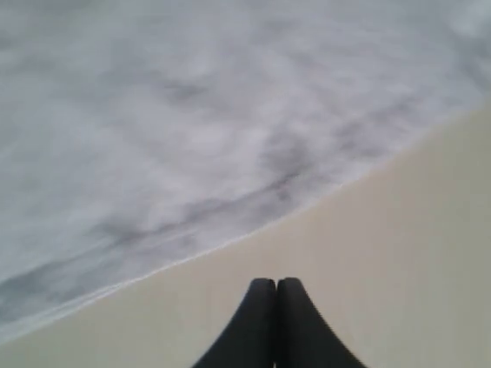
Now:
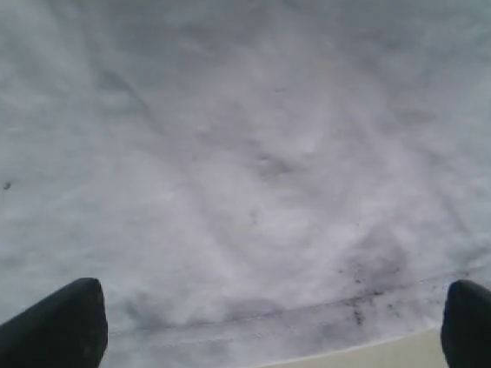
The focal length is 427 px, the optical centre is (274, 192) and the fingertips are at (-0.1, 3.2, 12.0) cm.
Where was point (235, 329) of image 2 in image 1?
[197, 224]
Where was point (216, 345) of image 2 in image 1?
[187, 239]
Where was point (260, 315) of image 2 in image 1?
[211, 210]
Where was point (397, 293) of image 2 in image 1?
[306, 171]
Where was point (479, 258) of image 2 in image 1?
[355, 132]
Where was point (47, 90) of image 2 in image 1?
out of view
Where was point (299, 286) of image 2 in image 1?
[234, 183]
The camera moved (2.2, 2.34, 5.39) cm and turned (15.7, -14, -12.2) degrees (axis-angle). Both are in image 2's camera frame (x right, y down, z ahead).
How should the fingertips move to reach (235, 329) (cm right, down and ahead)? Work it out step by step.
Same point in image 1: (197, 224)
Lens distortion: small
Without the rotation = (197, 224) rotated by (-15.7, 14, 12.2) degrees = (283, 339)
Disparity in x = 283 - 235 = 48 px
Pixels from centre = 283 - 274 = 9 px
Depth = (focal length · move right - pixels from centre · move ahead) / disparity = (427 · 2.2 - 9 · 5.39) / 48 = (939.4 - 48.51) / 48 = 890.89 / 48 = 18.6 cm
Right of the camera = (x - centre x) · depth / focal length = (235 - 274) · 18.6 / 427 = -1.7 cm
Down from the camera = (y - centre y) · depth / focal length = (329 - 192) · 18.6 / 427 = 6.0 cm
Offset = (right, down, depth) - fingertips = (-1.7, 6.0, 18.6) - (-0.1, 3.2, 12.0) = (-1.6, 2.8, 6.6) cm
Between the fingers? no
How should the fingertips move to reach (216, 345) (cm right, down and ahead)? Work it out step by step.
Same point in image 1: (187, 239)
Lens distortion: small
Without the rotation = (187, 239) rotated by (-15.7, 14, 12.2) degrees = (269, 352)
Disparity in x = 269 - 216 = 53 px
Pixels from centre = 269 - 274 = -5 px
Depth = (focal length · move right - pixels from centre · move ahead) / disparity = (427 · 2.2 - (-5) · 5.39) / 53 = (939.4 - (-26.95)) / 53 = 966.35 / 53 = 18.2 cm
Right of the camera = (x - centre x) · depth / focal length = (216 - 274) · 18.2 / 427 = -2.5 cm
Down from the camera = (y - centre y) · depth / focal length = (345 - 192) · 18.2 / 427 = 6.5 cm
Offset = (right, down, depth) - fingertips = (-2.5, 6.5, 18.2) - (-0.1, 3.2, 12.0) = (-2.4, 3.3, 6.2) cm
Between the fingers? no
